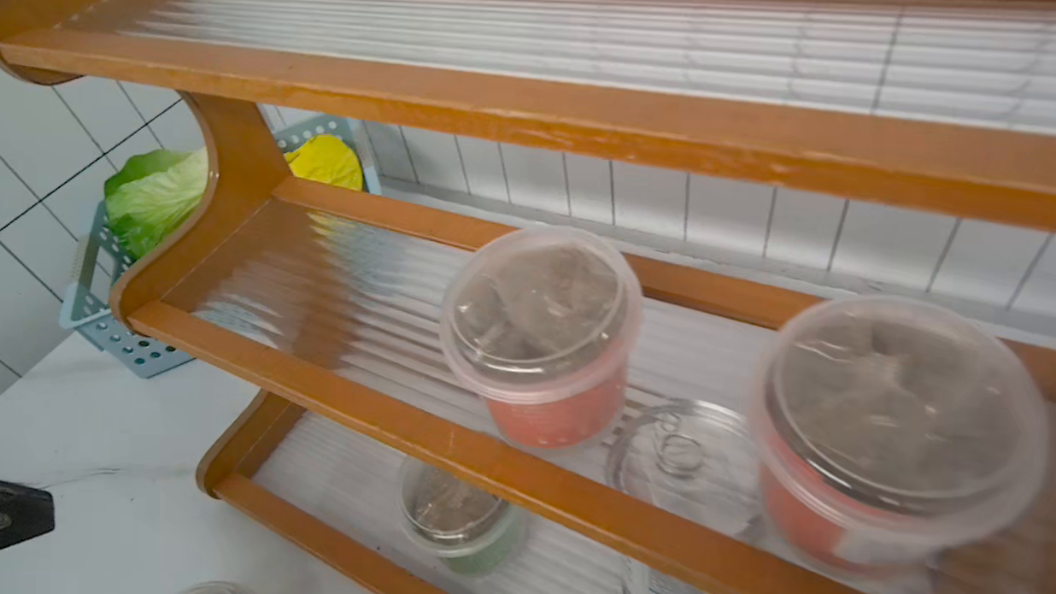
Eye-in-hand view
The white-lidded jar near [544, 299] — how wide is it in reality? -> 7.6 cm
